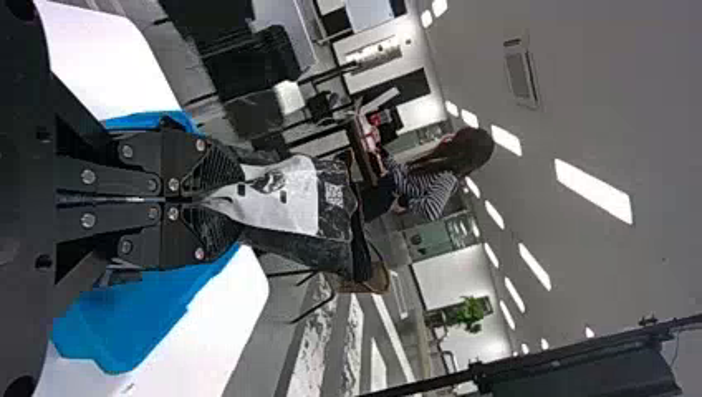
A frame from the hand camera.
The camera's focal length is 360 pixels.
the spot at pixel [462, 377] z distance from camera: 1.6 m.
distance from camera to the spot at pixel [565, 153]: 3.7 m.
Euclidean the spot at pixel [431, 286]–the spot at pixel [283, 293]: 4.7 m.
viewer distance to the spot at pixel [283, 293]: 2.6 m.
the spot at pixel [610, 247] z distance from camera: 3.4 m.
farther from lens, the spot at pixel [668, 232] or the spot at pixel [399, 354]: The spot at pixel [399, 354].
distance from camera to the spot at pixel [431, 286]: 6.7 m.
